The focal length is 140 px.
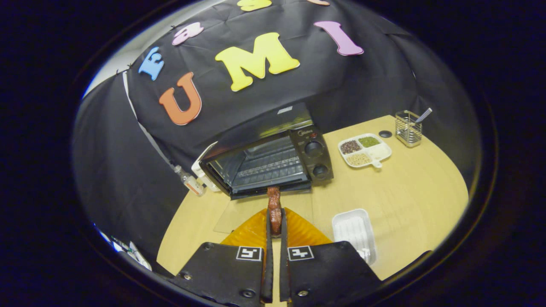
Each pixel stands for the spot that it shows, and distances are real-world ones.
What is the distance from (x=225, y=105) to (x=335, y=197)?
670mm

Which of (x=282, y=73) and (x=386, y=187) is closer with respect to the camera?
(x=386, y=187)

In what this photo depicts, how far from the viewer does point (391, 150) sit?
32.4 cm

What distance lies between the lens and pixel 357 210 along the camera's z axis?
220mm

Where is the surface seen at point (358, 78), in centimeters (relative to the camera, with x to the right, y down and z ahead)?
(41.0, -44.6, 48.7)

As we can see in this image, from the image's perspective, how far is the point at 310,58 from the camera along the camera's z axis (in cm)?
47.3

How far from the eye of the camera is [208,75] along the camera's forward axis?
0.539m

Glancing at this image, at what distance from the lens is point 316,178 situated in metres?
0.332

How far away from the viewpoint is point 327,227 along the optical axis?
0.243m

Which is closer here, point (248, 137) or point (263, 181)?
point (248, 137)

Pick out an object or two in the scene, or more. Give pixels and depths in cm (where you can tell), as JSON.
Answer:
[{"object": "small black disc", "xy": [385, 134], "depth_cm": 39.1}, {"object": "small bottle", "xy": [190, 181], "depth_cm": 51.4}, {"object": "empty white tray", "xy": [354, 230], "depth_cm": 19.9}, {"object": "utensil", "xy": [408, 128]}, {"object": "round wooden table", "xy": [405, 192]}, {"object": "wire rack", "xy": [264, 163]}]

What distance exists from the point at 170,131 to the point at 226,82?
20.99 inches

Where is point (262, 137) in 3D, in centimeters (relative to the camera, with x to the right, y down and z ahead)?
(-3.2, -4.3, 29.5)

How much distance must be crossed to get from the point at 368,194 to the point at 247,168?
0.412m

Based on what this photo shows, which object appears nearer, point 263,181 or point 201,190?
point 263,181

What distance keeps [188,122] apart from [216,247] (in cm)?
84.3

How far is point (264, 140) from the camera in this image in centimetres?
29.2

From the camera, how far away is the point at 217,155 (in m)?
0.339
